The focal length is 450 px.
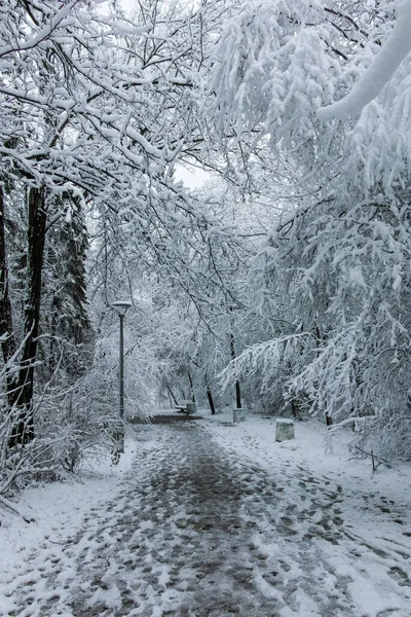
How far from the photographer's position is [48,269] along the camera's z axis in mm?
13586

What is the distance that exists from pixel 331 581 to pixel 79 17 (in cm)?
540

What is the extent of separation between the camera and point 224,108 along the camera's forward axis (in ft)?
12.5

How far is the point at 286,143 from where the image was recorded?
4.01m

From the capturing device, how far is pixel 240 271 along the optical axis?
6.77 meters

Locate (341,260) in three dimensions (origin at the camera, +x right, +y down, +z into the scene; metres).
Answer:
(1.40, -0.49, 4.61)

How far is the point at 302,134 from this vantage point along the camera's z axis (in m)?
3.79

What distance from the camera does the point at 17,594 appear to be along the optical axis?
3865 millimetres

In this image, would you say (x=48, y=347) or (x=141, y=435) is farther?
(x=141, y=435)

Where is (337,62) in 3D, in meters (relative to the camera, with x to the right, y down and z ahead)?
(1.11, -2.07, 3.76)

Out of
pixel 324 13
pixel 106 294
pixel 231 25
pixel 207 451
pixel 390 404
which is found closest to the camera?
pixel 231 25

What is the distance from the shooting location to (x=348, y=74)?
12.5 ft

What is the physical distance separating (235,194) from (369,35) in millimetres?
2431

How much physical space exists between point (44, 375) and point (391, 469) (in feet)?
25.1

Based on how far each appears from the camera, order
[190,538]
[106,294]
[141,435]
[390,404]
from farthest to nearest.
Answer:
[141,435]
[106,294]
[390,404]
[190,538]

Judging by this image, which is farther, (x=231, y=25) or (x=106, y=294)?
(x=106, y=294)

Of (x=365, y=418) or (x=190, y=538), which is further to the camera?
(x=365, y=418)

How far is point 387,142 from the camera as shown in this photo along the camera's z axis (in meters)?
3.64

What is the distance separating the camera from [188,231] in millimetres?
6367

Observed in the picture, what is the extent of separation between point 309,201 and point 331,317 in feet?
5.33

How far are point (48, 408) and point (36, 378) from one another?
9.85 feet

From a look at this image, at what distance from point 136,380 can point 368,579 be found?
1555 cm

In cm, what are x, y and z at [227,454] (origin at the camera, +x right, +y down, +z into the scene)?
(58, 382, 1177)
